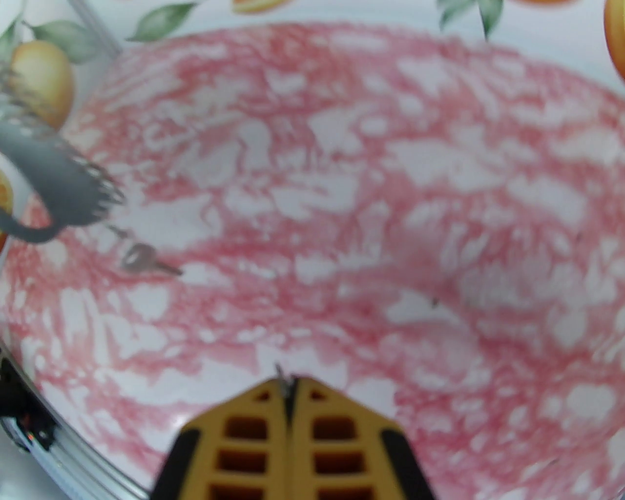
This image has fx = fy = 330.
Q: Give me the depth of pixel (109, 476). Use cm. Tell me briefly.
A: Pixel (109, 476) is at a depth of 25.3 cm.
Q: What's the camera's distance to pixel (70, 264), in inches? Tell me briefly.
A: The distance between the lens and pixel (70, 264) is 14.9 in.
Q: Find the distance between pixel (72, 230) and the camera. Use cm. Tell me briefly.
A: Measured from the camera, pixel (72, 230) is 40.1 cm away.
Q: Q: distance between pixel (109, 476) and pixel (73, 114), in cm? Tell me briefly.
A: The distance from pixel (109, 476) to pixel (73, 114) is 76.6 cm.
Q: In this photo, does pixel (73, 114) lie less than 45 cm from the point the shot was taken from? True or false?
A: false
